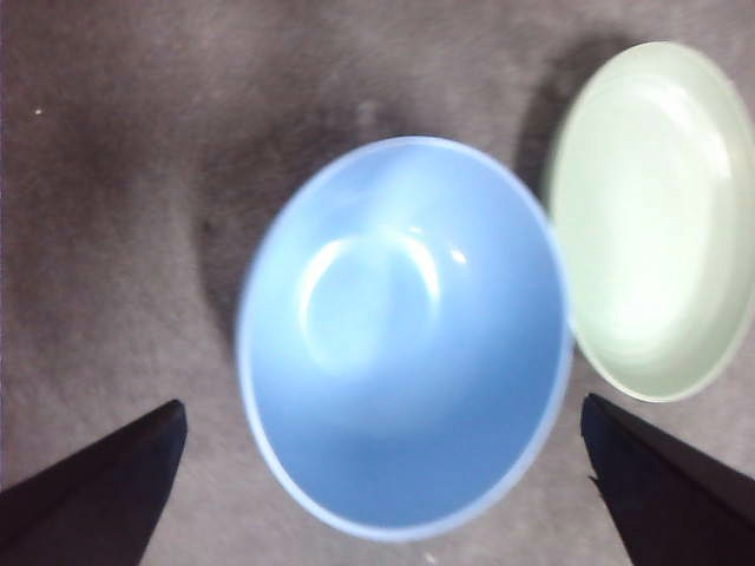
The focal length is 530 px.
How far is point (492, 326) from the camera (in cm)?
23.6
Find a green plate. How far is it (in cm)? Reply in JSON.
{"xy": [651, 176], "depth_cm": 32.2}
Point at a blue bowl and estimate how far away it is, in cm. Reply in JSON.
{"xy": [405, 339], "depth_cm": 23.6}
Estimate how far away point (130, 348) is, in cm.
18.9
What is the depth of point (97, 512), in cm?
9.1
